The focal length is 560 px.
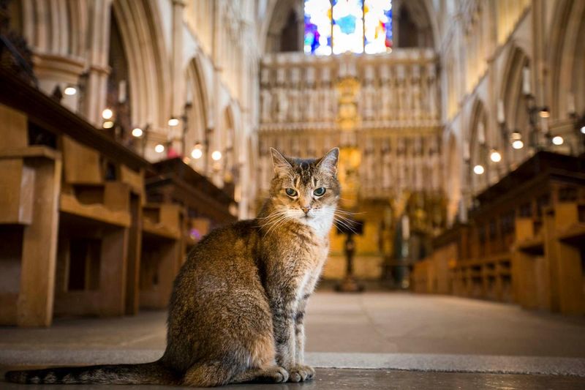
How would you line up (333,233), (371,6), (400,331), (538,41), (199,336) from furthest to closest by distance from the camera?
(371,6), (333,233), (538,41), (400,331), (199,336)

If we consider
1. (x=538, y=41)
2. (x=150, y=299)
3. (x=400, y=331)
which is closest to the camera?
(x=400, y=331)

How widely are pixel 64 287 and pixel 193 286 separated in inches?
137

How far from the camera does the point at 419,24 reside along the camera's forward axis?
25562 millimetres

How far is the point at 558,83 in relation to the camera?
1226 centimetres

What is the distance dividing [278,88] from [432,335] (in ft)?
70.8

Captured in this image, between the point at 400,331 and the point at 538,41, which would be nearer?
the point at 400,331

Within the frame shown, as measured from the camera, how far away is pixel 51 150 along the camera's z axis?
11.0ft

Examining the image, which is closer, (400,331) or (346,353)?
(346,353)

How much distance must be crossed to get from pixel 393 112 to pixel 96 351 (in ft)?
73.0

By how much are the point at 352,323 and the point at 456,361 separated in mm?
2206

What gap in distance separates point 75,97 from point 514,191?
23.7 feet

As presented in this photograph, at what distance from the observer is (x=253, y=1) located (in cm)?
2330

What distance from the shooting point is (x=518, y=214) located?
773 centimetres

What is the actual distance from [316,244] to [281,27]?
25396mm

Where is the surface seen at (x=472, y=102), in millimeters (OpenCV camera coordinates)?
(6045, -3127, 18953)

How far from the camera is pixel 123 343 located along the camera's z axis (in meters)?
2.72

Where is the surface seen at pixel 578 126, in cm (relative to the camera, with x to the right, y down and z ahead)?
(446, -107, 877)

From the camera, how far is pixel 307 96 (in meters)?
24.1

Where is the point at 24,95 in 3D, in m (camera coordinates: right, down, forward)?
(-2.06, -0.76, 4.32)

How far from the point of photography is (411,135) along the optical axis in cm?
2344

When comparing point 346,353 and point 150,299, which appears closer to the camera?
point 346,353

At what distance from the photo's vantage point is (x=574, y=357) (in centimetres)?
244
